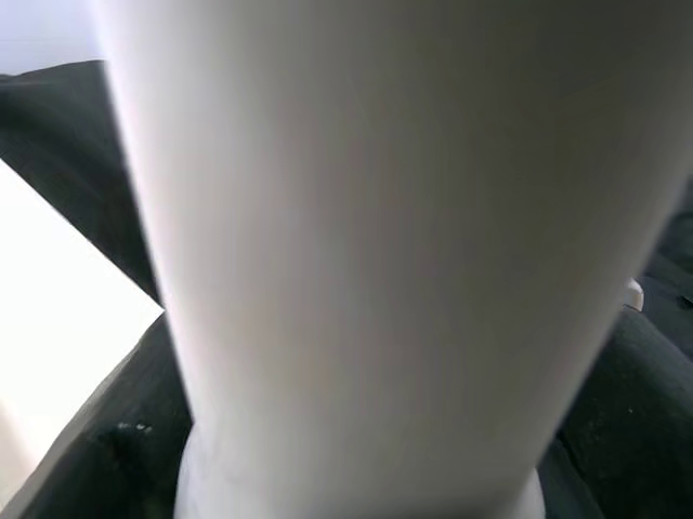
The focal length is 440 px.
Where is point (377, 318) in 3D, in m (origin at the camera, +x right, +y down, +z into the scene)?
(0.004, 0.007, 0.050)

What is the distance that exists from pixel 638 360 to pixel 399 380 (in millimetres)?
35

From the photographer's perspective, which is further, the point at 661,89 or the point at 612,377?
the point at 612,377

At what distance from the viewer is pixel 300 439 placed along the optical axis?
61 mm

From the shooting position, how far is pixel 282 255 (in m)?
0.052

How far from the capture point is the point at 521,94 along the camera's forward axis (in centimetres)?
4.1

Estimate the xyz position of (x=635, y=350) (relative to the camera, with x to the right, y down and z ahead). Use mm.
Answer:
(41, 14, 62)

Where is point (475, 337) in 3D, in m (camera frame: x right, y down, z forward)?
(0.015, 0.010, 0.051)

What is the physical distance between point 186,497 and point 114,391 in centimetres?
1.8

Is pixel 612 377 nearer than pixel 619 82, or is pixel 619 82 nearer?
pixel 619 82

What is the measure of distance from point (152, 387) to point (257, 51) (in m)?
0.048

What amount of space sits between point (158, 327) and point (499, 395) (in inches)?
2.08

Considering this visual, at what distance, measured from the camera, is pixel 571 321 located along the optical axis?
0.053 meters

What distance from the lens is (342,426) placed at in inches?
2.28

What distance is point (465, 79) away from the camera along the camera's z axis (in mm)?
40

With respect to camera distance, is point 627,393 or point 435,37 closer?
point 435,37

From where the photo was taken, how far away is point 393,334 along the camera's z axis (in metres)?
0.051

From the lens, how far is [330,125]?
0.044 meters

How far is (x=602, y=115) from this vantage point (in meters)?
0.042

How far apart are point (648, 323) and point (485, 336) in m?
0.033
